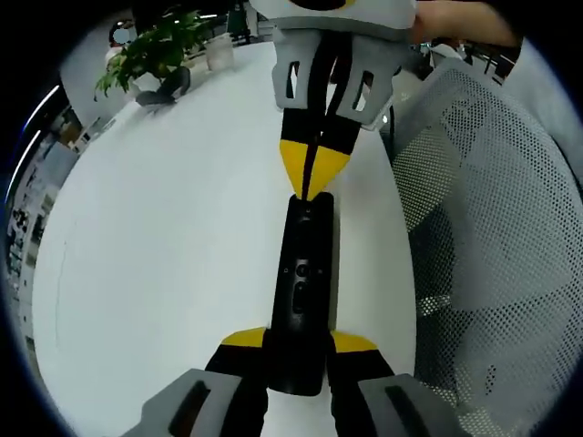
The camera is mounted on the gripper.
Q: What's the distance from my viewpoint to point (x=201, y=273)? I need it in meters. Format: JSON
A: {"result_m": 0.15}
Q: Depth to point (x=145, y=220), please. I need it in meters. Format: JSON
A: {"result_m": 0.17}
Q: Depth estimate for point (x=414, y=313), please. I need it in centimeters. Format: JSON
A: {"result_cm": 13}
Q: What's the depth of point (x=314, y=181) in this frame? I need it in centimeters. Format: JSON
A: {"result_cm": 13}
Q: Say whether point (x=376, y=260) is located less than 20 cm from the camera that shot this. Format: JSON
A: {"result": true}
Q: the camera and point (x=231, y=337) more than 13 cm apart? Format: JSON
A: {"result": false}
